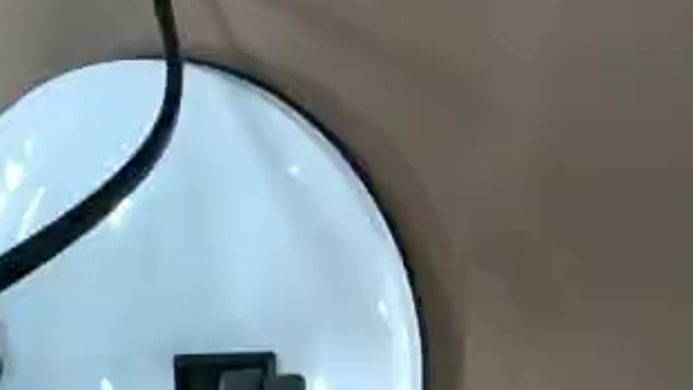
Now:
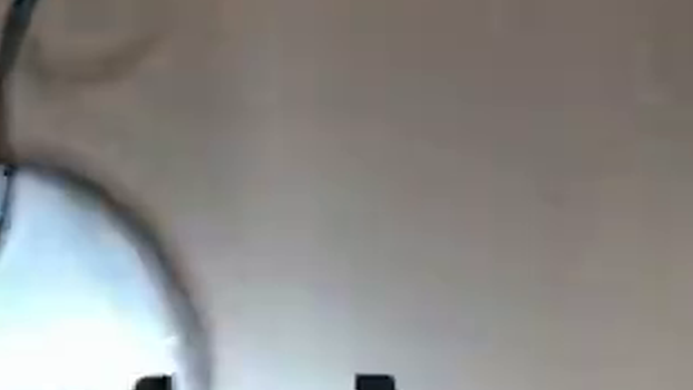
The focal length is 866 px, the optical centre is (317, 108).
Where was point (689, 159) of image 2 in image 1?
out of view
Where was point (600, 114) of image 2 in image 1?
out of view
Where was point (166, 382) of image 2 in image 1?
on the gripper
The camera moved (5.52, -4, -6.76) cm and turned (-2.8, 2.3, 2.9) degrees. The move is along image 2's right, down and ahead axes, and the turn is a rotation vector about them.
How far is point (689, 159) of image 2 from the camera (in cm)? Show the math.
Match in image 1: out of view, so can't triangulate
Estimated depth ≈ 22.9 cm
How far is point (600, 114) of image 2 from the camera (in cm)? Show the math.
Match in image 1: out of view, so can't triangulate
Estimated depth ≈ 23.5 cm
